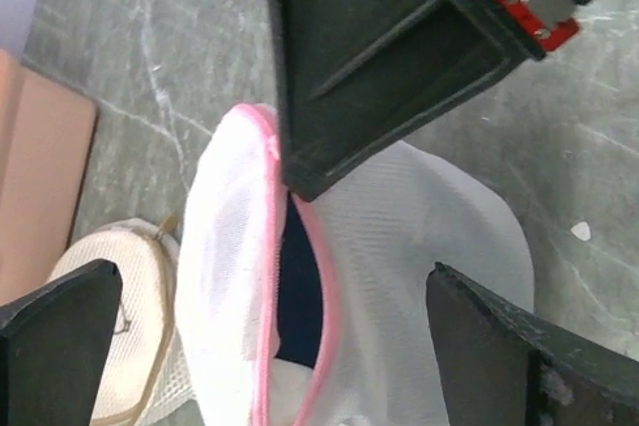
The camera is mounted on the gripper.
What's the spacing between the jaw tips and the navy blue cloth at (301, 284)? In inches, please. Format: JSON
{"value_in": 1.8}
